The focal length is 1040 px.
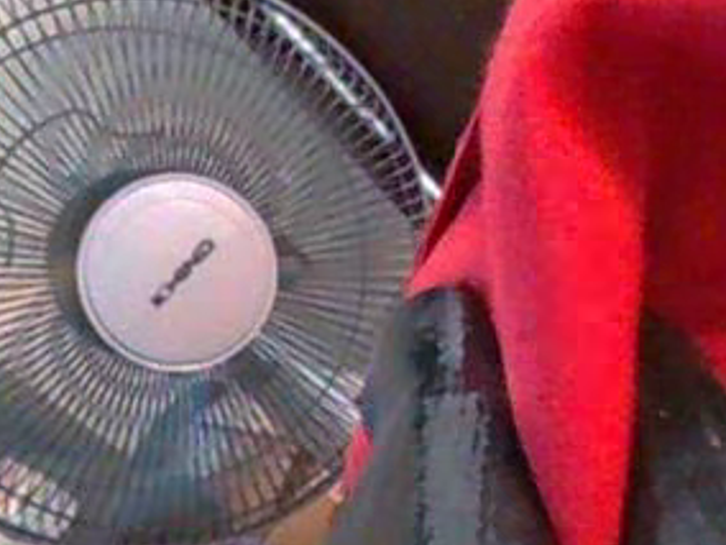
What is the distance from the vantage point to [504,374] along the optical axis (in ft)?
0.217

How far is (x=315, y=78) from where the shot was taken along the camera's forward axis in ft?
2.005

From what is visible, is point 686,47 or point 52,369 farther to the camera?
point 52,369

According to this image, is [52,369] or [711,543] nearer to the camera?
[711,543]

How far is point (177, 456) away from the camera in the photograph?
0.599 metres

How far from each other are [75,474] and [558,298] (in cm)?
56.5

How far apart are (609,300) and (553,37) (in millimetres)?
18

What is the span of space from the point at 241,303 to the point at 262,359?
0.040m

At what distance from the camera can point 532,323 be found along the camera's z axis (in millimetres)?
65

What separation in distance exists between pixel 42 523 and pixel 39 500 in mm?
13

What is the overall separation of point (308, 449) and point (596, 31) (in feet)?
1.839

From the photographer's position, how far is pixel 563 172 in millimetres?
68

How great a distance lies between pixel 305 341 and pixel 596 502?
1.752 feet

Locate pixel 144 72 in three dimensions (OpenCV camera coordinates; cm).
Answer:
(-11.6, -10.6, 57.1)

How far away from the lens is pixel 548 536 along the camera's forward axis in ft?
0.189

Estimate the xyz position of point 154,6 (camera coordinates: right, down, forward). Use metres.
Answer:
(-0.109, -0.140, 0.566)

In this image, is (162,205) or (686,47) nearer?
(686,47)

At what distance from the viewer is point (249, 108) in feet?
1.940

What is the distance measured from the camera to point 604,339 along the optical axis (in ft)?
0.208

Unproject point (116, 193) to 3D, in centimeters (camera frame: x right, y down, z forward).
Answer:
(-13.0, -4.1, 56.3)

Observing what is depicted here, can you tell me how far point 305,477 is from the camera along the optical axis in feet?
2.023
